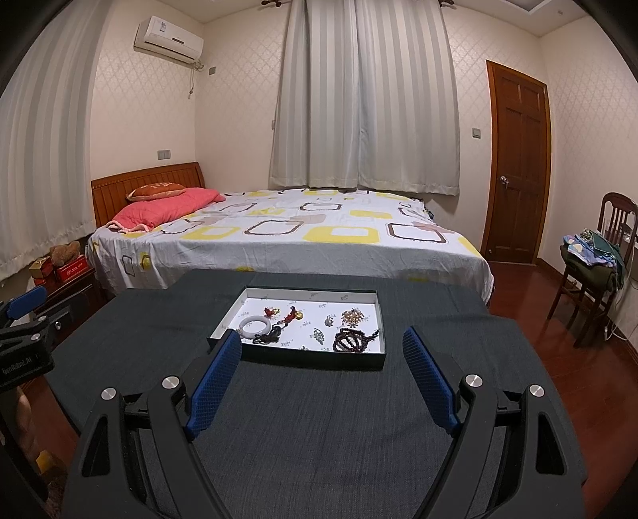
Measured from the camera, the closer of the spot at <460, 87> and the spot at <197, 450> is the spot at <197, 450>.
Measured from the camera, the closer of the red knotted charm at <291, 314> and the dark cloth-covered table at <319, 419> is the dark cloth-covered table.
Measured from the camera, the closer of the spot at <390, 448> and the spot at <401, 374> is the spot at <390, 448>.
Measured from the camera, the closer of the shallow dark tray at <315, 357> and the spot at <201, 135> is the shallow dark tray at <315, 357>.
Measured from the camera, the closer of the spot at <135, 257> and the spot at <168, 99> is the spot at <135, 257>.
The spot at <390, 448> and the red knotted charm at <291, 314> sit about 34.9 cm from each other.
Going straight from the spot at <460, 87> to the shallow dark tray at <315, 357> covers 240.7 cm.
